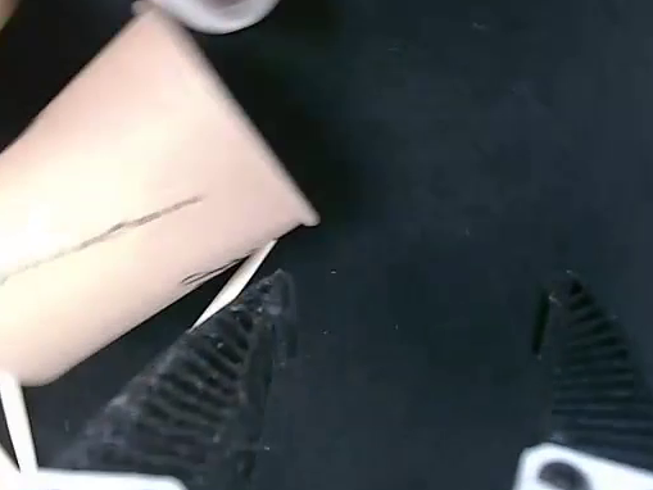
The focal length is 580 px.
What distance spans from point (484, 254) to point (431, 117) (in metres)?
0.059

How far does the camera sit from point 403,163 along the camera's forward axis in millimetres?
219

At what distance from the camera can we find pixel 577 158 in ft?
0.765

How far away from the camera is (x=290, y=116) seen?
20.8 centimetres

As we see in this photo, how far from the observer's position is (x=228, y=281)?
0.209m

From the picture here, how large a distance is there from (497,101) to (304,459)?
0.514 feet

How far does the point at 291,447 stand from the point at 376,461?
34 millimetres

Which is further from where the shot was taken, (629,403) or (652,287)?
(652,287)

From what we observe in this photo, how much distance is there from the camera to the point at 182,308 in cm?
20.8

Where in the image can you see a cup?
(101, 240)

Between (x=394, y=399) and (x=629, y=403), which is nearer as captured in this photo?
(x=629, y=403)

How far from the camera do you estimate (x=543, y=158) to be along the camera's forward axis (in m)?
0.230

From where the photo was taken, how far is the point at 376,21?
210mm

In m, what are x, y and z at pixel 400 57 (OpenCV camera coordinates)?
(0.028, -0.071, 0.213)

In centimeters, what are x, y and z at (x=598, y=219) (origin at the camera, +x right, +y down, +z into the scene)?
(11.4, -1.0, 23.8)

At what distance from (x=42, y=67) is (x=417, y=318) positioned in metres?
0.158

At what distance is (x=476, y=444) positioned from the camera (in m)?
0.237
